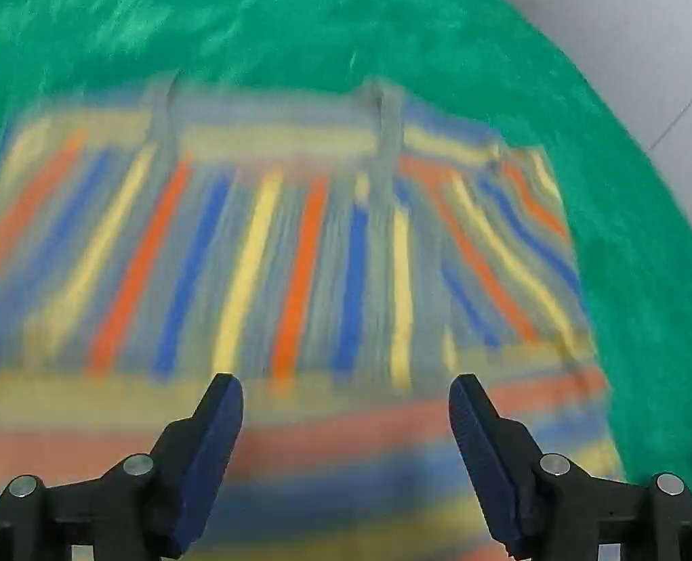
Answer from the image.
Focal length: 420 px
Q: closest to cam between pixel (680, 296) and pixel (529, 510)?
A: pixel (529, 510)
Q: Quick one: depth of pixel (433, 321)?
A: 23.7cm
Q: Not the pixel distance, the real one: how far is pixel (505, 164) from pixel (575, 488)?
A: 31.7cm
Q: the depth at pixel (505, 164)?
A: 33.4cm
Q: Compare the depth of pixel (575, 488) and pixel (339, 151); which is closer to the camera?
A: pixel (575, 488)
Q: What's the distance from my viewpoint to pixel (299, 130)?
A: 27.6cm
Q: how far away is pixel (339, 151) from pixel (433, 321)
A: 13.3cm
